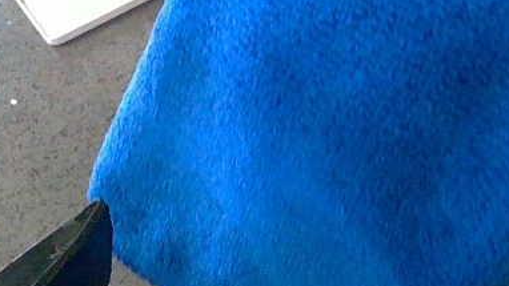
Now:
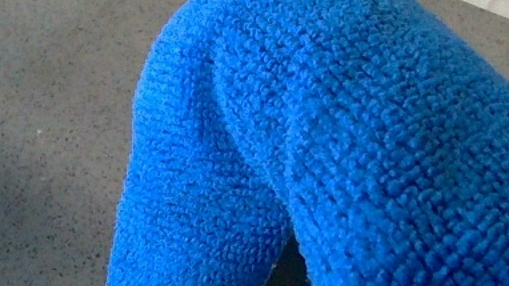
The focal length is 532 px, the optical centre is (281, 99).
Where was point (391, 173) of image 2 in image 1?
moved
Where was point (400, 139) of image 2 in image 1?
moved
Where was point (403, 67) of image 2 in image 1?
moved
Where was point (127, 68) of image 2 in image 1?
hidden
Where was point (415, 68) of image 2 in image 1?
moved
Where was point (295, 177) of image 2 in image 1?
moved
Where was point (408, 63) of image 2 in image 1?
moved
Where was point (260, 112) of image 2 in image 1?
moved
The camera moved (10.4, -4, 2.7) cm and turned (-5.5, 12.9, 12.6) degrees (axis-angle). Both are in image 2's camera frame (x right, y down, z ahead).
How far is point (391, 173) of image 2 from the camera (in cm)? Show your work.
Match in image 1: it moved, so can't triangulate
Depth by eye ≈ 6.4 cm
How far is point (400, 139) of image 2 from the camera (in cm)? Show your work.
Match in image 1: it moved, so can't triangulate
Depth by eye ≈ 6.6 cm
